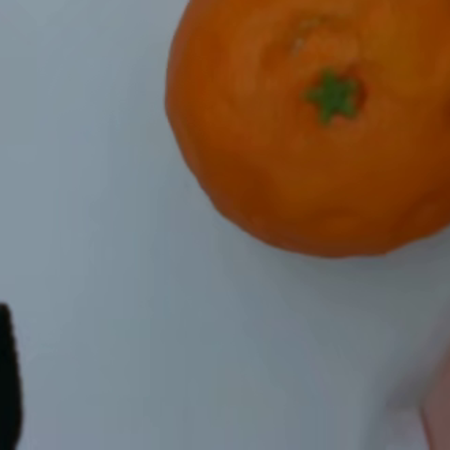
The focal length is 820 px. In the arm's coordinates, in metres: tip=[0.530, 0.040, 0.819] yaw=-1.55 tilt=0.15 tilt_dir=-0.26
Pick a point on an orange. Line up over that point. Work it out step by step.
Orange: at (338, 87)
Where the gripper would land: (313, 246)
Error right in the image ≈ 0.005 m
Error up in the image ≈ 0.030 m
Image right, in the arm's axes = (cos(yaw), sin(yaw)) = (cos(-1.55), sin(-1.55)) = (0.021, -1.000)
Image up, in the arm's axes = (-sin(yaw), cos(yaw)) = (1.000, 0.021)
Move = error right · image right + error up · image up = 0.005 · (0.021, -1.000) + 0.030 · (1.000, 0.021) = (0.030, -0.004) m
Goal = tip + move = (0.530, 0.040) + (0.030, -0.004) = (0.560, 0.036) m
Distance to move = √(0.030² + (-0.004)²) = 0.030 m
Lined up before moving (within 0.02 m)? 0.030 ≥ 0.02, so no
